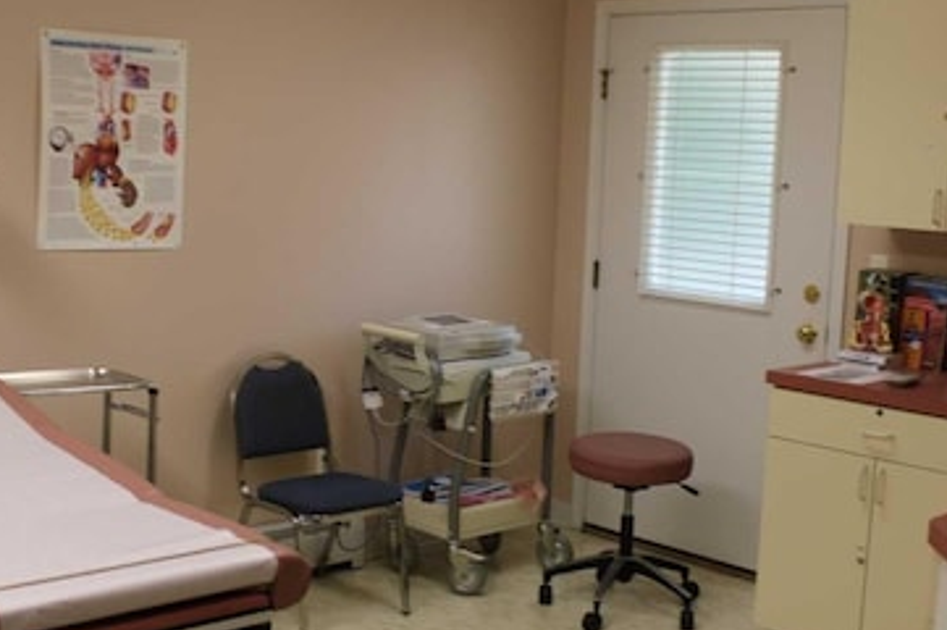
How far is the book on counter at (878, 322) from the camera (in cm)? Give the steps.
Opposite edges: (879, 266), (869, 361)
True span ≈ 30.7 cm
Span in the image = √((879 - 869)² + (361 - 266)²) = 96 px
Focal length ≈ 1410 px
Distance = focal length · true span / span in the image = 1410 · 30.7 / 96 = 450.9 cm
